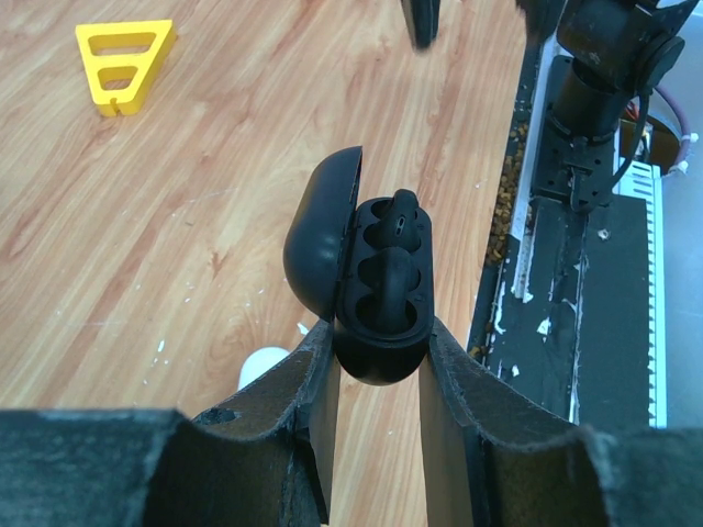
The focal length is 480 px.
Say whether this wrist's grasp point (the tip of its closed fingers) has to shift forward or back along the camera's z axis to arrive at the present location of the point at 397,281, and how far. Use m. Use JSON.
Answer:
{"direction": "back", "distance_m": 0.037}

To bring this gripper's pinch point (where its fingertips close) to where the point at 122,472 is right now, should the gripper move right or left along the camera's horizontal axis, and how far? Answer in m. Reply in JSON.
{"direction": "left", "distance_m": 0.025}

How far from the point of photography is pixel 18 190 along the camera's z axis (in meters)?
0.418

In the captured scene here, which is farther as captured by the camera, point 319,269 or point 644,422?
point 644,422

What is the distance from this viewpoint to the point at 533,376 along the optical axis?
330 millimetres

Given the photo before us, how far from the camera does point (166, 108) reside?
0.469m

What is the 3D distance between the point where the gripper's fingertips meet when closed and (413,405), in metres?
0.192

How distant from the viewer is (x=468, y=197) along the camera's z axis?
1.356ft

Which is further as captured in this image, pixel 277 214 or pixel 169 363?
pixel 277 214

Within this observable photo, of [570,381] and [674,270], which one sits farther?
[674,270]

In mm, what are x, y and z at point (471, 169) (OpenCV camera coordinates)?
(111, -86, 430)

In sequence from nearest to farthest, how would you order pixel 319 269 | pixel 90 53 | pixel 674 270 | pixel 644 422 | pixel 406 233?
1. pixel 319 269
2. pixel 406 233
3. pixel 644 422
4. pixel 674 270
5. pixel 90 53

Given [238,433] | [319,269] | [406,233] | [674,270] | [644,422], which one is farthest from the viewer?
[674,270]

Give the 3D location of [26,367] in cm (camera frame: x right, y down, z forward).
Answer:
(-22.2, 7.1, 33.9)

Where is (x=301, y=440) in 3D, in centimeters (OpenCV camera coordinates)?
(-0.6, 2.3, 6.3)

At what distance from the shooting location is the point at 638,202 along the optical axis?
40.5cm

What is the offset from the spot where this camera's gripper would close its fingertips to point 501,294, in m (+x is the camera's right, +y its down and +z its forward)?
(0.108, 0.006, 0.217)

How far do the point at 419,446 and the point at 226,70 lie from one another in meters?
0.408

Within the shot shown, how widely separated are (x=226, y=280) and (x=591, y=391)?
28.0 cm

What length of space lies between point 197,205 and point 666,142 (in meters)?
0.449

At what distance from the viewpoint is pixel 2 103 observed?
471mm

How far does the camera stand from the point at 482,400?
0.270 feet

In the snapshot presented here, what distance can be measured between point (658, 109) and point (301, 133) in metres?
0.367

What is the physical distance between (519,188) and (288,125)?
8.79 inches

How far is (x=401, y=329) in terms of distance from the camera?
108 mm

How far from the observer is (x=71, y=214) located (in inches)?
15.92

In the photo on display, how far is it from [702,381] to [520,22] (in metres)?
0.437
